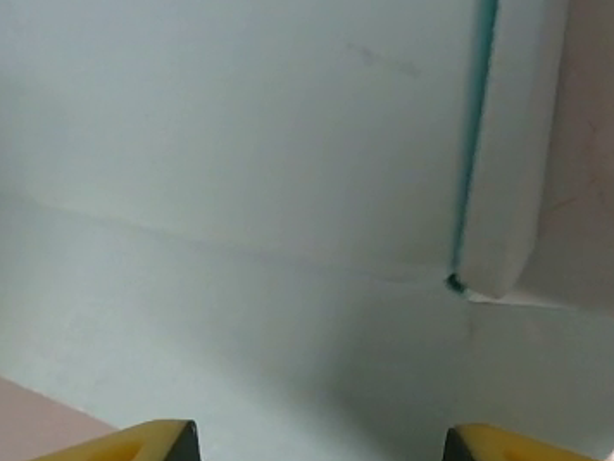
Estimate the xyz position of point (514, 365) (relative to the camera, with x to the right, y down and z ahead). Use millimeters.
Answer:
(30, 19, 98)

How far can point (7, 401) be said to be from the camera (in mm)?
224

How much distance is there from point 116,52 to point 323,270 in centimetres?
5.6

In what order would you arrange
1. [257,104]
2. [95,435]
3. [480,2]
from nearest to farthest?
[480,2] < [257,104] < [95,435]

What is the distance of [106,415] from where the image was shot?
13.7 centimetres

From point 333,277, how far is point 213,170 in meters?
0.029

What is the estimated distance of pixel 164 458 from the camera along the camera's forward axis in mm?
78

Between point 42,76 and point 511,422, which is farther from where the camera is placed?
point 42,76

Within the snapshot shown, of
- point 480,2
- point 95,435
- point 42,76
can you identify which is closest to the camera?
point 480,2

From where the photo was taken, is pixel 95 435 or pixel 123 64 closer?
pixel 123 64

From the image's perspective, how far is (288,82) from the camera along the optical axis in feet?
0.355

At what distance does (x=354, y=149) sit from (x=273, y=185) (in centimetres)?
1.7

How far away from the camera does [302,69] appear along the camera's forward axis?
0.349ft

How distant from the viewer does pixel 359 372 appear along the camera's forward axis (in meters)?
0.109

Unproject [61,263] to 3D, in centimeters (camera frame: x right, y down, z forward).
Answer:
(-5.1, 0.7, 14.0)

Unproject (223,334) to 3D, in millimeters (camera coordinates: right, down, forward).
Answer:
(-15, 18, 121)

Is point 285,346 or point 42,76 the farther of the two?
point 42,76

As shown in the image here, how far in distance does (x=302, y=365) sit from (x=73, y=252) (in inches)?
2.20

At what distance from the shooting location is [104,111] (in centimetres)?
12.9

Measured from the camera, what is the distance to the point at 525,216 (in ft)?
0.366

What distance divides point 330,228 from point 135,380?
52 mm

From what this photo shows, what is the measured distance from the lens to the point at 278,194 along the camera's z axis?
0.114 m
